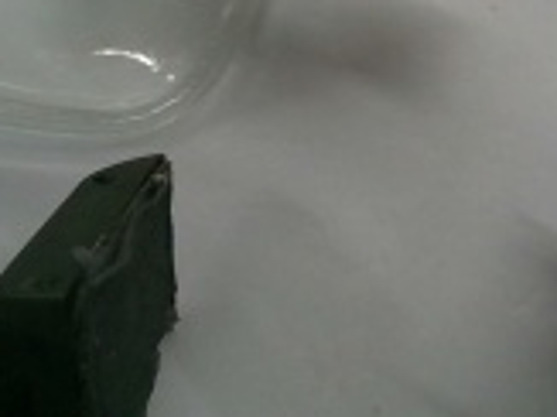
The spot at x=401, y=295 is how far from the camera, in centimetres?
11.0 cm
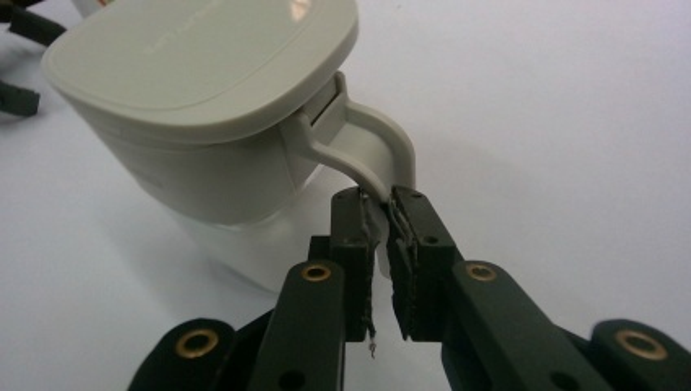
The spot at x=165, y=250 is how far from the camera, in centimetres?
19.4 cm
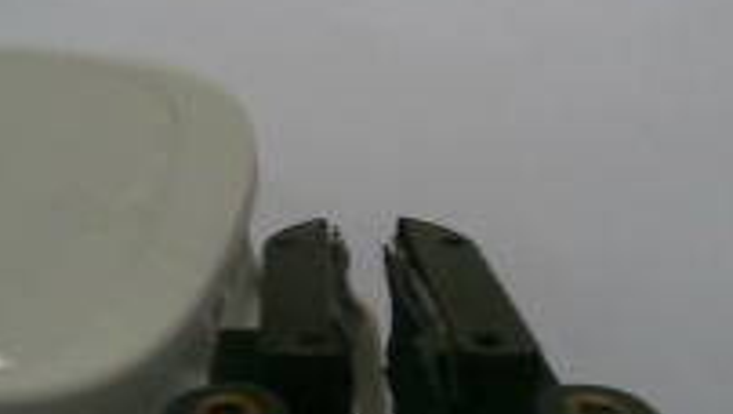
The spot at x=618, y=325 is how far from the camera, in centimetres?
24.5 cm
